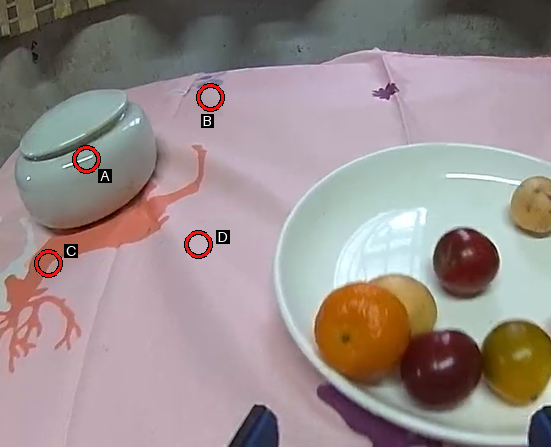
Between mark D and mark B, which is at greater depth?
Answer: Mark B
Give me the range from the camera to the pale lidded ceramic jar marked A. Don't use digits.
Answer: Thirty-six centimetres
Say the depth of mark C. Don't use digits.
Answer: Thirty-six centimetres
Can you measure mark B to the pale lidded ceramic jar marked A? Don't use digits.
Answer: Twenty-one centimetres
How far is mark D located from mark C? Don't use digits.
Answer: Fourteen centimetres
